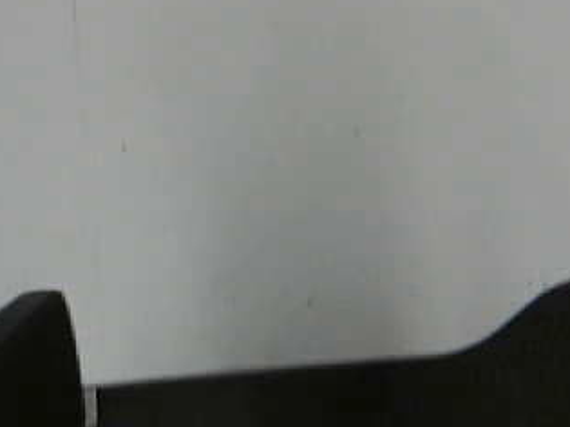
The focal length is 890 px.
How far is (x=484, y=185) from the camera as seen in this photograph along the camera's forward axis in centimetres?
33.2

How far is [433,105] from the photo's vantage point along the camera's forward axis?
0.338m

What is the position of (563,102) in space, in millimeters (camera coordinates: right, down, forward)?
(109, -43, 339)

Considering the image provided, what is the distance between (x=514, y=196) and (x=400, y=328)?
6.6 cm

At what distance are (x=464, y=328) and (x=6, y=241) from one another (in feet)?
0.537

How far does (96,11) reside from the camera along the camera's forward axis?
1.126 feet

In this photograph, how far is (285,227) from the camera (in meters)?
0.327

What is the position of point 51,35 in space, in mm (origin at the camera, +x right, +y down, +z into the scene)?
(-87, -67, 341)

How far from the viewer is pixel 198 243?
12.78 inches

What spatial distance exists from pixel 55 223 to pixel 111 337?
4.5cm

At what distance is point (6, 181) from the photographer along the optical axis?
32.9 centimetres

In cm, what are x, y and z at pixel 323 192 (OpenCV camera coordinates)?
(1.4, -0.8, 32.9)

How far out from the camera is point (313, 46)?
0.342 meters

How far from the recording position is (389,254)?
0.325 meters

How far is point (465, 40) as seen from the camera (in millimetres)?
343

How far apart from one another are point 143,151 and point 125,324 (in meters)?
0.063

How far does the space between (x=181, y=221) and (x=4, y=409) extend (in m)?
0.224

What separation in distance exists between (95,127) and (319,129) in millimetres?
82
